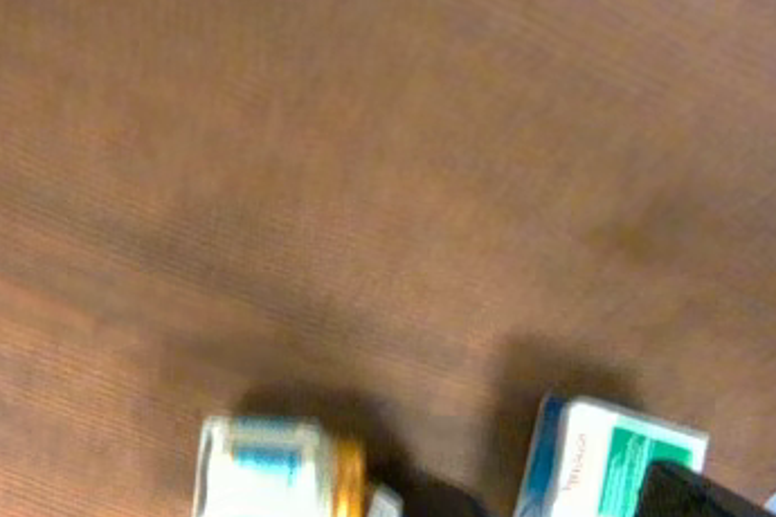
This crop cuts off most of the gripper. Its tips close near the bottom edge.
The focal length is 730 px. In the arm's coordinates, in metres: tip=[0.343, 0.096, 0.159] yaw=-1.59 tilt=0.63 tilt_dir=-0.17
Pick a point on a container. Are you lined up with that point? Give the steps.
Container: pixel (280, 484)
Where the gripper would land if lowered vertically: (232, 427)
Gap right in the picture: about 0.014 m
Gap up in the picture: about -0.016 m
Picture right, in the arm's axes = (cos(yaw), sin(yaw)) = (cos(-1.59), sin(-1.59)) = (-0.019, -1.000)
Picture up, in the arm's axes = (-sin(yaw), cos(yaw)) = (1.000, -0.019)
Move = gap right * picture right + gap up * picture up = 0.014 * (-0.019, -1.000) + (-0.016) * (1.000, -0.019) = (-0.016, -0.014) m
Target = tip + move = (0.343, 0.096) + (-0.016, -0.014) = (0.327, 0.082) m
Length of the move = sqrt((-0.016)^2 + (-0.014)^2) = 0.021 m
Lined up (within 0.02 m)? 0.021 >= 0.02, so no
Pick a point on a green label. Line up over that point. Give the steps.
Green label: pixel (635, 450)
Where the gripper would land if lowered vertically: (232, 427)
Gap right in the picture: about 0.137 m
Gap up in the picture: about -0.008 m
Picture right, in the arm's axes = (cos(yaw), sin(yaw)) = (cos(-1.59), sin(-1.59)) = (-0.019, -1.000)
Picture up, in the arm's axes = (-sin(yaw), cos(yaw)) = (1.000, -0.019)
Move = gap right * picture right + gap up * picture up = 0.137 * (-0.019, -1.000) + (-0.008) * (1.000, -0.019) = (-0.011, -0.137) m
Target = tip + move = (0.343, 0.096) + (-0.011, -0.137) = (0.332, -0.041) m
Length of the move = sqrt((-0.011)^2 + (-0.137)^2) = 0.137 m
Lined up before the move (within 0.02 m)? 0.137 >= 0.02, so no
